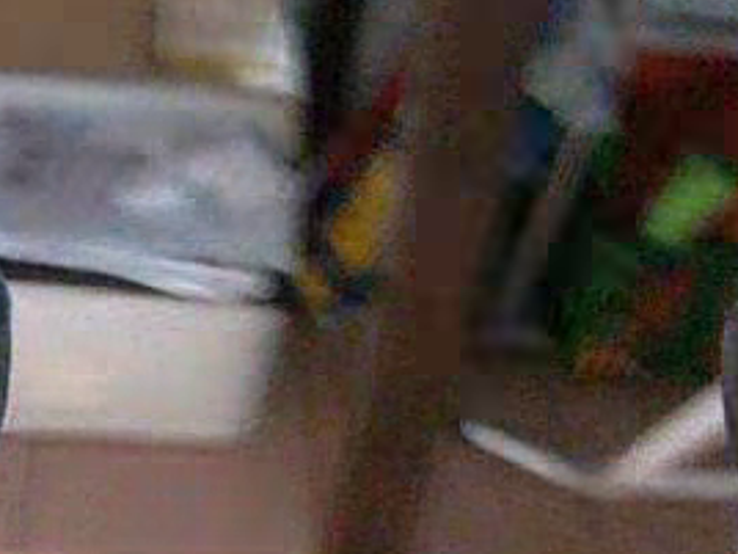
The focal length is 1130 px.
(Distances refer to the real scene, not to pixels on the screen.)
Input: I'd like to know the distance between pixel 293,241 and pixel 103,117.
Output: Roughly 252 mm
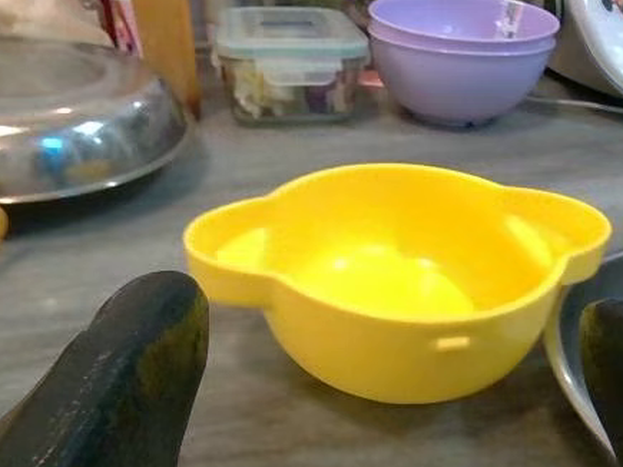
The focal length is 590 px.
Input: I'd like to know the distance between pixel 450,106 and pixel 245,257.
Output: Roughly 272 mm
